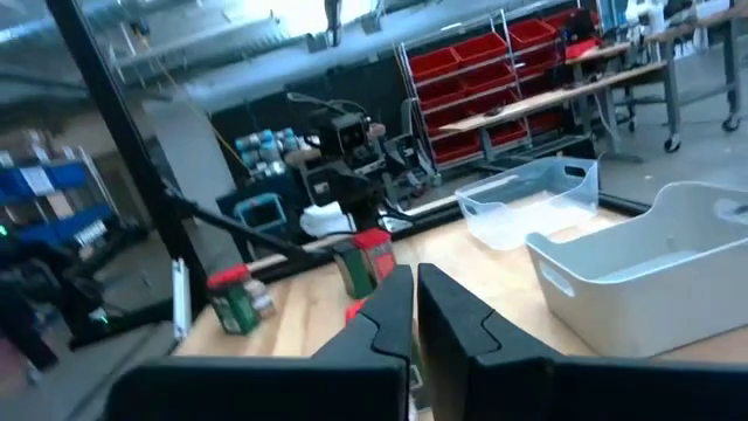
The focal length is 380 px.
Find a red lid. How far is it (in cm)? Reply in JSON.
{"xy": [369, 239], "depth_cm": 56.4}
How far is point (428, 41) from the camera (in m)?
3.950
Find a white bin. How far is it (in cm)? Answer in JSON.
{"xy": [643, 281], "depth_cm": 28.2}
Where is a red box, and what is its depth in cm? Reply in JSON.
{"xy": [482, 48], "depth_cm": 389.0}
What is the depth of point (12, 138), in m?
3.194
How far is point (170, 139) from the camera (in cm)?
418.9
